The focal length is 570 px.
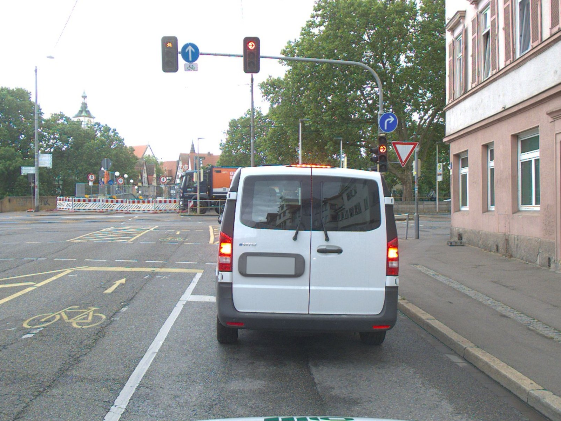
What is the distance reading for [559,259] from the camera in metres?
11.6

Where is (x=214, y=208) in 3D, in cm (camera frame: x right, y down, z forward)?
(-486, -11, 4185)

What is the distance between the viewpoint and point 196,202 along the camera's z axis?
3858 cm

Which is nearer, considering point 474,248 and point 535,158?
point 535,158

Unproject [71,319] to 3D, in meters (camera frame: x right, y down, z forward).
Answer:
(-2.69, 1.34, 7.26)

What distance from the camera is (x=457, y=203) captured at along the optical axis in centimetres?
1906

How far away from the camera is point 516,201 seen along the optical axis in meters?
14.1

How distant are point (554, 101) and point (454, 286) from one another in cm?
472

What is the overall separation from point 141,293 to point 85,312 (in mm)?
1642

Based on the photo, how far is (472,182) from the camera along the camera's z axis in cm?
1719

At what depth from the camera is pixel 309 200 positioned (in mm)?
5499

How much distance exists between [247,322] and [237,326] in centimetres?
11

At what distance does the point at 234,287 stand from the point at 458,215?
14.7 m

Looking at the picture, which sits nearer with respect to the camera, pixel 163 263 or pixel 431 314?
pixel 431 314

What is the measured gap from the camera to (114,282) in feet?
33.4

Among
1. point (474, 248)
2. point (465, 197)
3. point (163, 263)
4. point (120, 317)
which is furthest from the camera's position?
point (465, 197)

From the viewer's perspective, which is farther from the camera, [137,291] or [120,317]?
[137,291]

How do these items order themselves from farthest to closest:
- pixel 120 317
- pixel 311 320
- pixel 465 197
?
pixel 465 197 > pixel 120 317 > pixel 311 320

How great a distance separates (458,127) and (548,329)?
12.3 meters

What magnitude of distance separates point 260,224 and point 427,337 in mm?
2735

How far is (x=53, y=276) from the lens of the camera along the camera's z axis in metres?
10.7

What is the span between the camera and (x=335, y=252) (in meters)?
5.39

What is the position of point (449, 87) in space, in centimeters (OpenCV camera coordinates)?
(580, -402, 1939)
